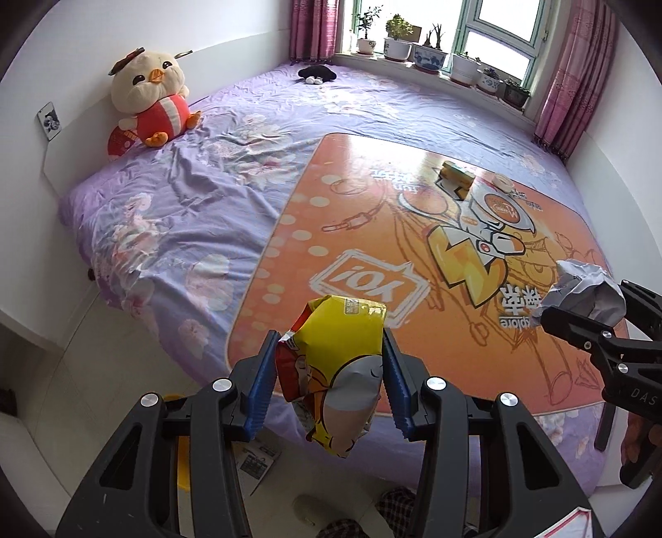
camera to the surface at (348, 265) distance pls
22.1 cm

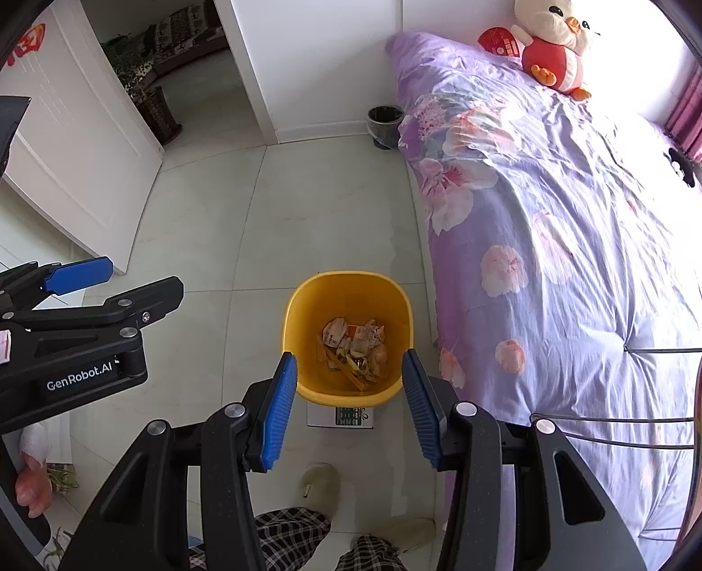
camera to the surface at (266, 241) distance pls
98.5 cm

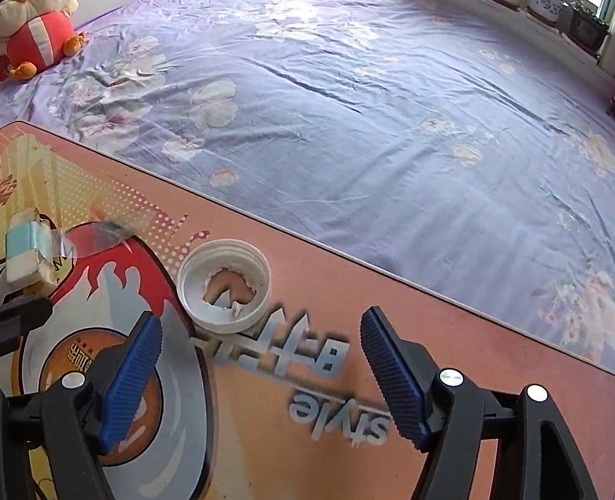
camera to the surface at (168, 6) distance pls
92.2 cm

